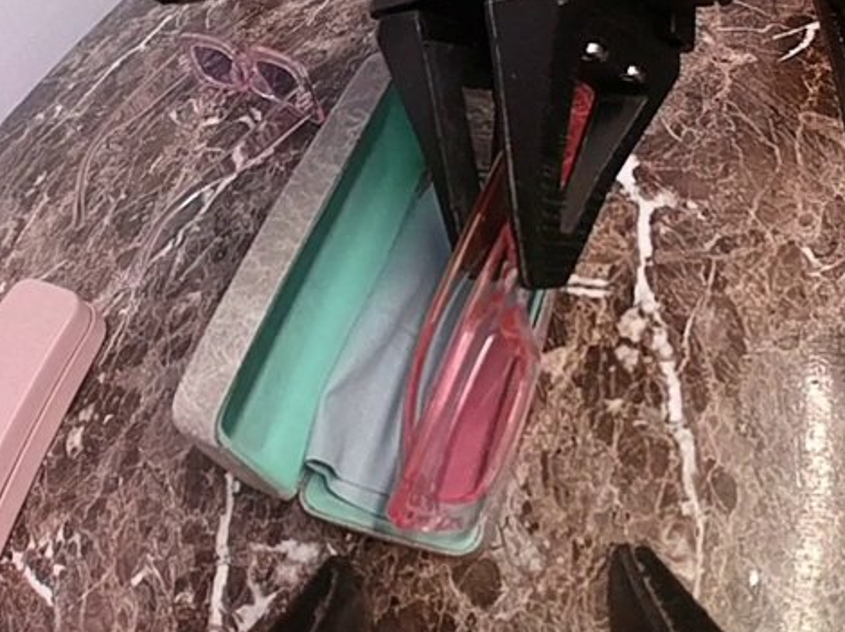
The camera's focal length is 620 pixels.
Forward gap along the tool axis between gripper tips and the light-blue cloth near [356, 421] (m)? 0.106 metres
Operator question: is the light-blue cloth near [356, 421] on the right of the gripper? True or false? false
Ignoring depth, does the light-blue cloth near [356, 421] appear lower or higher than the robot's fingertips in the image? higher
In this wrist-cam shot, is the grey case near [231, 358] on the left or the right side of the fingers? left
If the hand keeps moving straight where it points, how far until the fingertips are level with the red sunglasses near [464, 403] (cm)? 6.7 centimetres
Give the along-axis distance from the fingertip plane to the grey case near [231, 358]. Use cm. 6.3 centimetres
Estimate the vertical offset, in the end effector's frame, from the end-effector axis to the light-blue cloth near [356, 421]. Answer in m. down 0.053 metres
